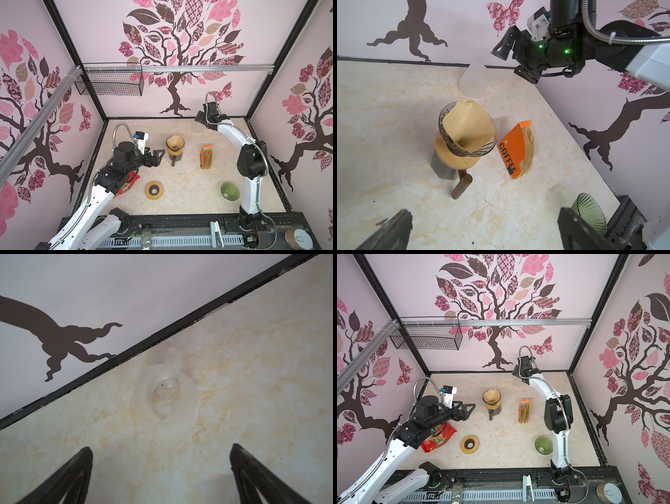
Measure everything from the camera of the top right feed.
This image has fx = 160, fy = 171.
Quick check: fingertips to the dripper at (x=461, y=150), along the approach axis, how far? In centimetres, please. No need to be exact. 15
teleop check: sideways distance from claw to the dripper at (x=461, y=150)? In centimetres, please. No need to be exact. Positive means right. -3
